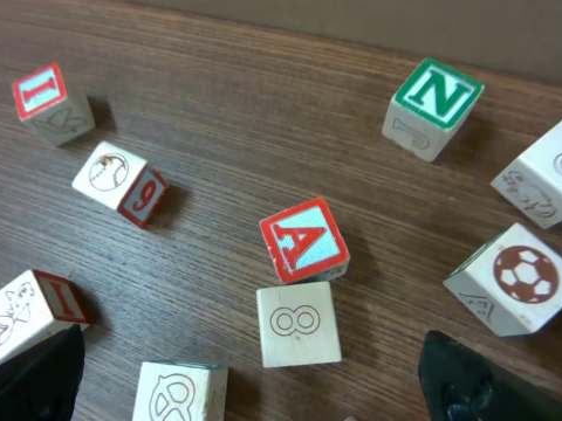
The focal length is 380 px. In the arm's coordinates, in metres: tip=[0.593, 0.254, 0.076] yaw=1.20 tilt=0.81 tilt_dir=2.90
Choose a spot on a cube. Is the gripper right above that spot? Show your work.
Cube: at (302, 240)
Spot straight below the gripper: (270, 351)
Error right in the picture: about 0.013 m
Error up in the picture: about 0.043 m
Picture right, in the arm's axes = (cos(yaw), sin(yaw)) = (cos(1.20), sin(1.20)) = (0.362, 0.932)
Picture up, in the arm's axes = (-sin(yaw), cos(yaw)) = (-0.932, 0.362)
Move = error right * picture right + error up * picture up = 0.013 * (0.362, 0.932) + 0.043 * (-0.932, 0.362) = (-0.035, 0.028) m
Target = tip + move = (0.593, 0.254) + (-0.035, 0.028) = (0.558, 0.282) m
Distance to move = sqrt((-0.035)^2 + 0.028^2) = 0.045 m
Lined up (within 0.02 m)? 0.045 >= 0.02, so no
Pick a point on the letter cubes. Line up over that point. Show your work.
Letter cubes: at (120, 181)
Spot straight below the gripper: (270, 351)
Error right in the picture: about -0.071 m
Error up in the picture: about 0.075 m
Picture right, in the arm's axes = (cos(yaw), sin(yaw)) = (cos(1.20), sin(1.20)) = (0.362, 0.932)
Picture up, in the arm's axes = (-sin(yaw), cos(yaw)) = (-0.932, 0.362)
Move = error right * picture right + error up * picture up = -0.071 * (0.362, 0.932) + 0.075 * (-0.932, 0.362) = (-0.096, -0.039) m
Target = tip + move = (0.593, 0.254) + (-0.096, -0.039) = (0.497, 0.215) m
Distance to move = sqrt((-0.096)^2 + (-0.039)^2) = 0.104 m
Lined up before the move (within 0.02 m)? 0.104 >= 0.02, so no
